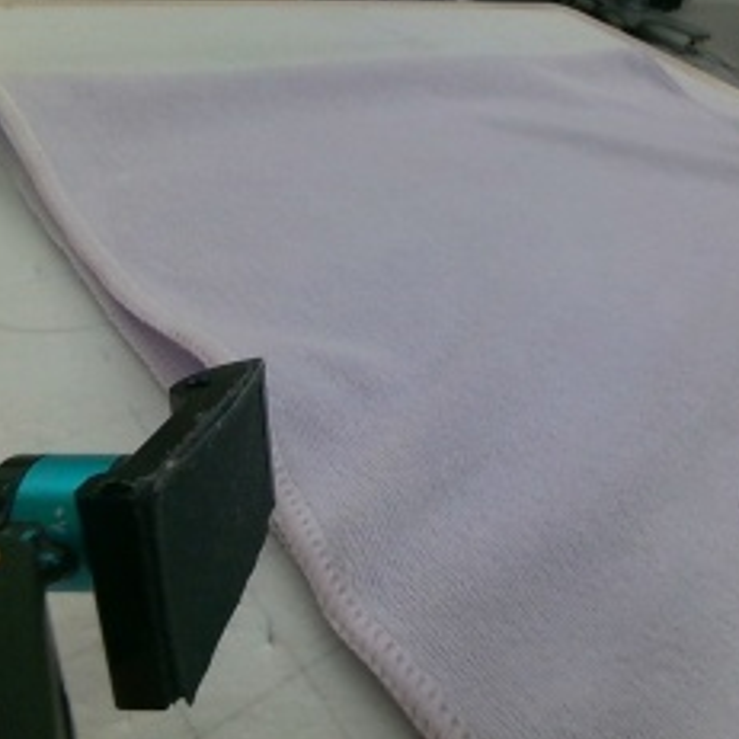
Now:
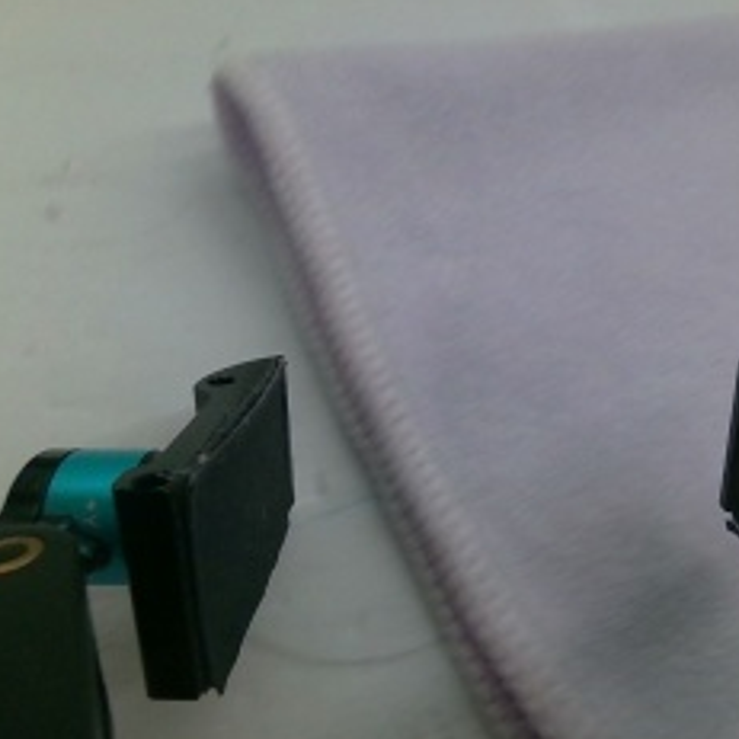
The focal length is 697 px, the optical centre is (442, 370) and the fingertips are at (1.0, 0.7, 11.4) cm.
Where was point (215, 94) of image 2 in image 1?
out of view
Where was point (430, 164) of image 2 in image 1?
[133, 156]
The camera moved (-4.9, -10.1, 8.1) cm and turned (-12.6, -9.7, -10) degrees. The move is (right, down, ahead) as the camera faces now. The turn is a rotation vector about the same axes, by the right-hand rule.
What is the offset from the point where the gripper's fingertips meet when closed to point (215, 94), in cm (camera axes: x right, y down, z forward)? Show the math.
Same point in image 1: out of view, so can't triangulate
Estimated depth: about 15.0 cm
Right of the camera = (x - centre x) * depth / focal length = (215 - 442) * 15.0 / 697 = -4.9 cm
Down from the camera = (y - centre y) * depth / focal length = (94 - 370) * 15.0 / 697 = -5.9 cm
From the fingertips = (right, down, depth) - fingertips = (-4.9, -5.9, 15.0) - (1.0, 0.7, 11.4) = (-5.9, -6.6, 3.6) cm
Is that point where the fingertips would close? no
